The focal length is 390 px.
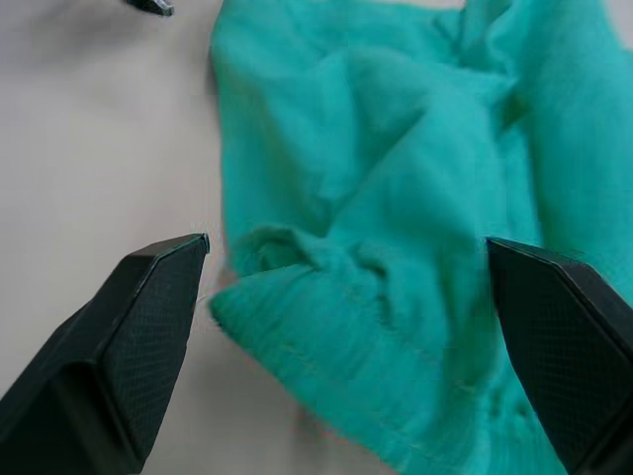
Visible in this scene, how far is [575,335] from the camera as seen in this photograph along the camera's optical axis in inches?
2.52

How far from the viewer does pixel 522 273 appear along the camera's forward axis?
0.08m

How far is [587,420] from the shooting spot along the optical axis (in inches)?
2.42

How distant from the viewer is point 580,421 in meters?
0.06

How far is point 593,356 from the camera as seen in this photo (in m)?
0.06

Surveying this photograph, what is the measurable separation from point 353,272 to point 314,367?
23 mm

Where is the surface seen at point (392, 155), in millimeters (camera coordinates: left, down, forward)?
(-20, -21, 105)

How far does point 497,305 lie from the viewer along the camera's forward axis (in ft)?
0.28

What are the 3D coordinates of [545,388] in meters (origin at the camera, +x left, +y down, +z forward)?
(-0.042, 0.029, 0.071)

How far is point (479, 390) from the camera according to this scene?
0.09 meters

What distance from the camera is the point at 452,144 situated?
107 mm

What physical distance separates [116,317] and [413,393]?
0.198 ft

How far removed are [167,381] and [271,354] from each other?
21 mm

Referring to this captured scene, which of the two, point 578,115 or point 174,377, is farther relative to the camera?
point 578,115

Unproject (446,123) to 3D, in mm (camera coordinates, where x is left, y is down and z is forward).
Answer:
(-37, -32, 111)

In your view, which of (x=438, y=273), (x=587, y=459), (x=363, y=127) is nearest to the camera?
(x=587, y=459)

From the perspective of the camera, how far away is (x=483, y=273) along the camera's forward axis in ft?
0.30

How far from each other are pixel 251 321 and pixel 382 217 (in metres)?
0.04

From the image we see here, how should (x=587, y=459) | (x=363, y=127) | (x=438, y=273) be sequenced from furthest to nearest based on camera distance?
(x=363, y=127) > (x=438, y=273) > (x=587, y=459)

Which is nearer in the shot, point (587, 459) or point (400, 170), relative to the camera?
point (587, 459)

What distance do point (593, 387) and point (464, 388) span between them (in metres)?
0.03

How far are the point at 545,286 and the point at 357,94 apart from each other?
92mm

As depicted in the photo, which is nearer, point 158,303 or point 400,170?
point 158,303
